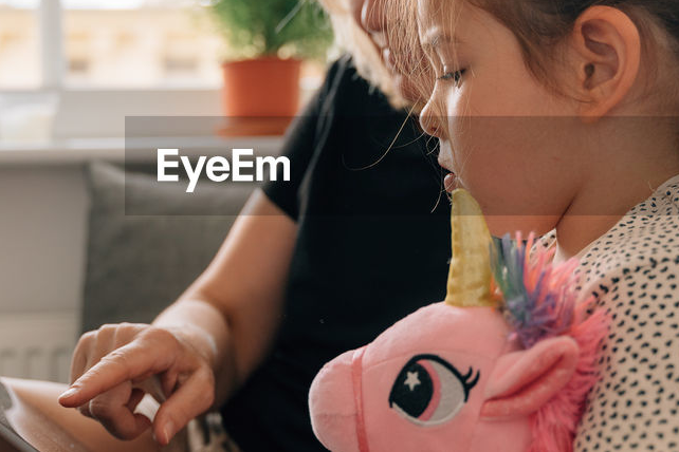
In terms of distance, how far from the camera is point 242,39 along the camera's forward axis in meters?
1.85

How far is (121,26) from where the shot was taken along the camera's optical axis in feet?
6.53

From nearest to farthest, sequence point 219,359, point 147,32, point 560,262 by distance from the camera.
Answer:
point 560,262
point 219,359
point 147,32

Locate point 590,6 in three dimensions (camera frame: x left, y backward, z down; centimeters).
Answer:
(-16, -64, -14)

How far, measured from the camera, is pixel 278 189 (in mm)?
1168

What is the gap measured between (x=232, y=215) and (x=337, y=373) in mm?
1034

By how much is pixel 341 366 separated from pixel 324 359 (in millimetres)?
509

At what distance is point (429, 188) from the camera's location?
1.05 metres

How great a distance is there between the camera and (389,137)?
1.11 m

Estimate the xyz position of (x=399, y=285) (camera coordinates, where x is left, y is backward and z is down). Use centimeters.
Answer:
(-6, -104, 6)

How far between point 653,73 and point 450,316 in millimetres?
234

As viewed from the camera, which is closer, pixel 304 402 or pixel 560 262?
pixel 560 262

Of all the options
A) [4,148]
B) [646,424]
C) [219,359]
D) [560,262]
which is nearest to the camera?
[646,424]

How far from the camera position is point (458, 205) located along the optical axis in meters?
0.60

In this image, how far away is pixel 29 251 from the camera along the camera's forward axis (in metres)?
1.77

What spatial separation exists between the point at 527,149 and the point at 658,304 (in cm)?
15

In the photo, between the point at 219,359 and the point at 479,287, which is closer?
the point at 479,287

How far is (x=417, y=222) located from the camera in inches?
41.4

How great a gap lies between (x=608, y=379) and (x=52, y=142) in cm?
151

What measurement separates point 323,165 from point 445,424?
2.04 feet

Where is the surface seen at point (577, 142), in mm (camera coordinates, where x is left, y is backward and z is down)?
(-155, -671, -55)

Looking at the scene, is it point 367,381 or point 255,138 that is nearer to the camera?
point 367,381

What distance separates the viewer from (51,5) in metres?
1.94
